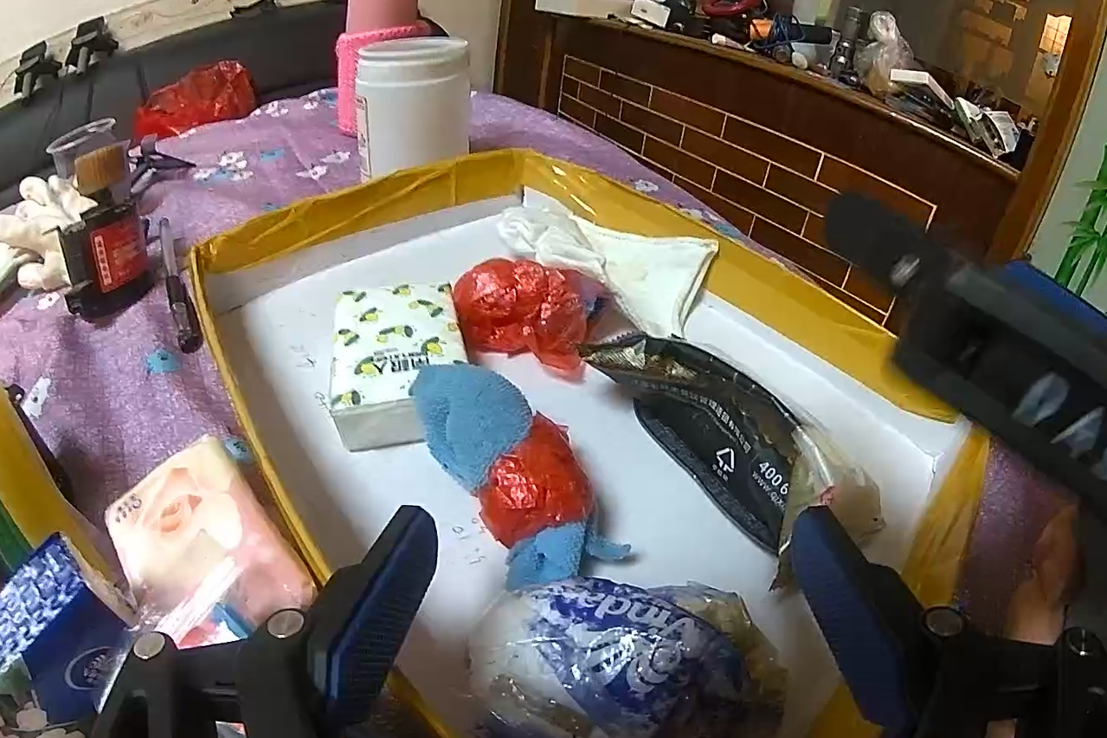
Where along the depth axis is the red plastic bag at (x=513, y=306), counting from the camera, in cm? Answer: Looks like 22.2 centimeters.
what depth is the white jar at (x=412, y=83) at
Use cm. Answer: Estimated at 29.5 centimeters.
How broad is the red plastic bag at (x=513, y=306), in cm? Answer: I'd estimate 4.1 centimeters.
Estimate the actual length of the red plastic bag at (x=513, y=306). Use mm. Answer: That's around 59 millimeters.
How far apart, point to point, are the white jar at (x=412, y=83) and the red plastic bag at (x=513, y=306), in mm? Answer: I'd say 197 millimeters.
